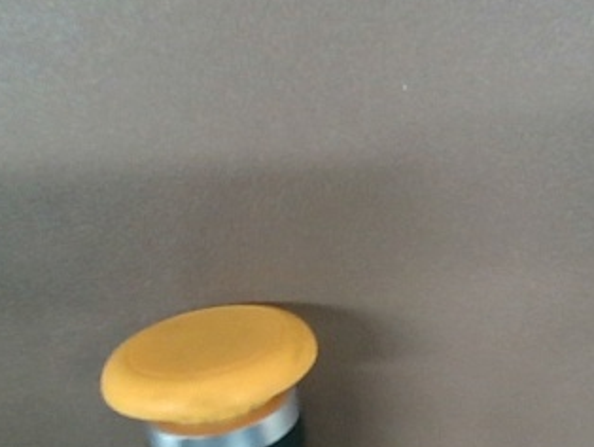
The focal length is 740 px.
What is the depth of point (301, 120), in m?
0.139
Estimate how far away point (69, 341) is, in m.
0.153
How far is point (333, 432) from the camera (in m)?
0.156
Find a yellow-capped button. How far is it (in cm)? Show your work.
Pixel: (203, 368)
Endpoints: (104, 367), (311, 367)
Span in pixels = 311 - 104 = 207 px
Real span ≈ 3.5 cm
Depth = focal length * real span / span in pixels = 740 * 3.5 / 207 = 12.5 cm
